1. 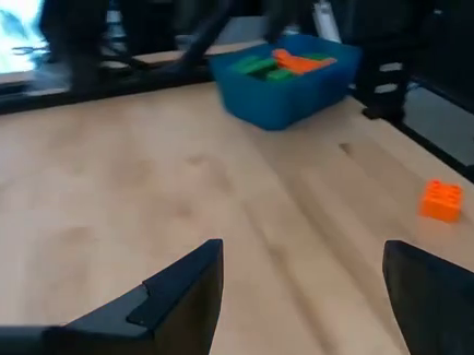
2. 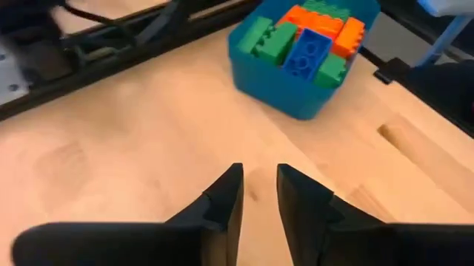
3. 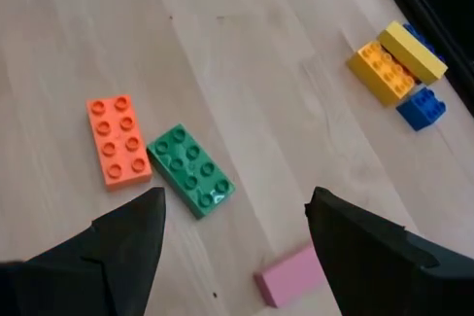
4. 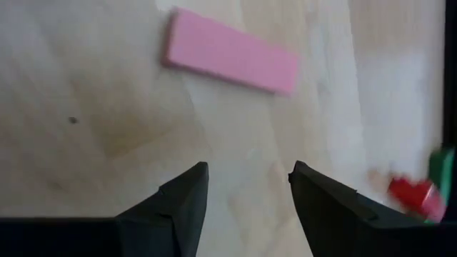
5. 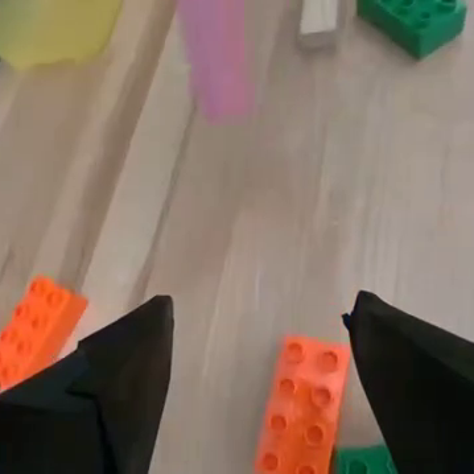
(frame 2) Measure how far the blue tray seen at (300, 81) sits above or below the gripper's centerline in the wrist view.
up by 1.0in
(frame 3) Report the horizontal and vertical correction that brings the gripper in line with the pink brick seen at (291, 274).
right by 1.8in, down by 4.2in
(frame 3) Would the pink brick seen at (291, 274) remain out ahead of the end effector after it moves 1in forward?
yep
